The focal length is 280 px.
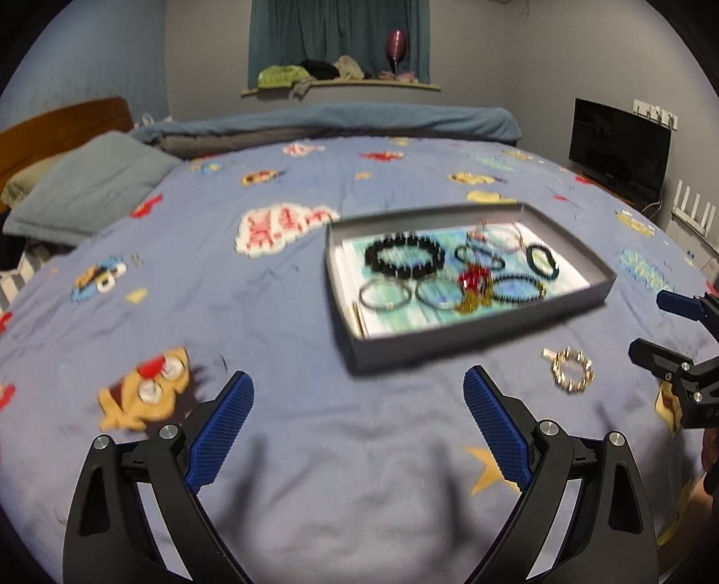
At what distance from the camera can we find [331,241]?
0.302m

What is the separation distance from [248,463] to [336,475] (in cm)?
5.3

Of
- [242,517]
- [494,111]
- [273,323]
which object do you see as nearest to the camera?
[242,517]

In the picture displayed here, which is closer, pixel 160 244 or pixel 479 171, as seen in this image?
pixel 160 244

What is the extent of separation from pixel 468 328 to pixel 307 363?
0.120m

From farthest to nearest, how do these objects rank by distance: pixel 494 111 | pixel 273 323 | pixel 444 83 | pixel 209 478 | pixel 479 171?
pixel 444 83, pixel 494 111, pixel 479 171, pixel 273 323, pixel 209 478

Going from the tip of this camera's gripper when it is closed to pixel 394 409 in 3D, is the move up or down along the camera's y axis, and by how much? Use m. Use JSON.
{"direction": "down", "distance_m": 0.038}

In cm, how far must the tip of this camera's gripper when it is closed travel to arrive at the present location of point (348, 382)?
6.1

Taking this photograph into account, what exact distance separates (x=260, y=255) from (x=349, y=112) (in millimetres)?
972

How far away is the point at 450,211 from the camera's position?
1.100ft

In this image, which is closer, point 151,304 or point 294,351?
point 294,351

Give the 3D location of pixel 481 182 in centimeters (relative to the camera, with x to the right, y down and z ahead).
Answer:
(26.9, -25.2, 52.8)

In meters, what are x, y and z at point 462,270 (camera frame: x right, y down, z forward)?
(0.110, -0.028, 0.280)

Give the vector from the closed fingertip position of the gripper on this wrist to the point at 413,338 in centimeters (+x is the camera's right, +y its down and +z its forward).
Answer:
(3.6, -0.7, 4.8)

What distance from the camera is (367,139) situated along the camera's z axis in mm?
942

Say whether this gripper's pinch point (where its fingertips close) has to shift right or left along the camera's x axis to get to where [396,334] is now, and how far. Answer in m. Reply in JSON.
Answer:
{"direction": "right", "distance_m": 0.024}

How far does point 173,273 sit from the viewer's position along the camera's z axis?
28.9 cm

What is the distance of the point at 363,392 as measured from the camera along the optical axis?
17.8cm

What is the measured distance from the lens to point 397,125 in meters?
0.992

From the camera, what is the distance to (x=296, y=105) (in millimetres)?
1758

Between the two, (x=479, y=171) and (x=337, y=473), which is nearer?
(x=337, y=473)

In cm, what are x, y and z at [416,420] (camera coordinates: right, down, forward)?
(3.5, 7.7, 15.8)

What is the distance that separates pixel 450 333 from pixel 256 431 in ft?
0.473

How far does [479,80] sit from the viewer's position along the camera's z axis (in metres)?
1.723

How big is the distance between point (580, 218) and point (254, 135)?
1102 millimetres

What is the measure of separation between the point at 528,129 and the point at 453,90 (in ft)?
2.374

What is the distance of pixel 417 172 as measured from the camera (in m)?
0.577
